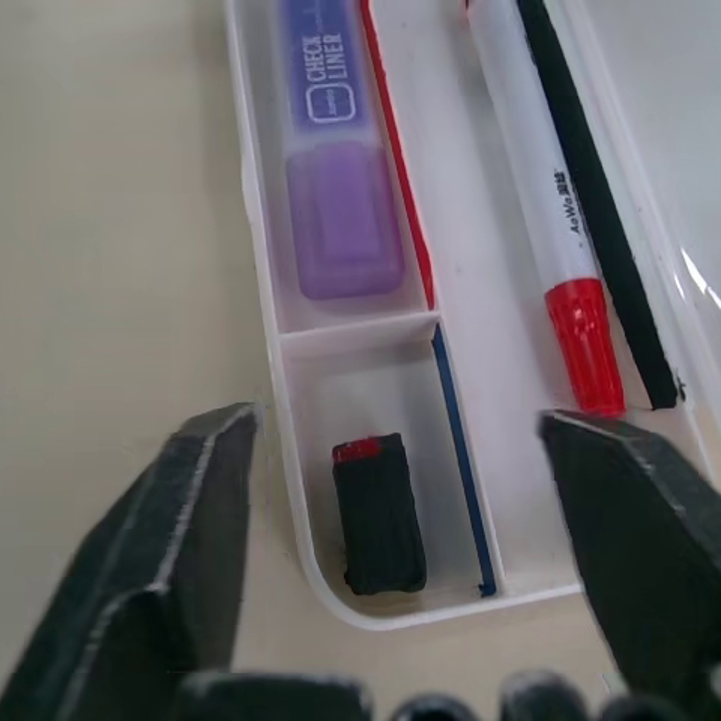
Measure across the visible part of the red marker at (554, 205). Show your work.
Actual span ≈ 1.3 cm
Edge pixels: (524, 214), (576, 200)
Span in the image = √((576 - 524)² + (214 - 200)²) = 54 px
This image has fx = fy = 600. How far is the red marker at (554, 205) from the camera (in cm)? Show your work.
Depth = focal length · actual span / span in the image = 600 · 1.3 / 54 = 14.4 cm
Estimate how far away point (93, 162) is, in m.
0.162
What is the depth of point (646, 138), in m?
0.157
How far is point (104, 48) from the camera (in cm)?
17.4
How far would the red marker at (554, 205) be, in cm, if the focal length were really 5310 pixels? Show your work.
Depth = focal length · actual span / span in the image = 5310 · 1.3 / 54 = 127.8 cm
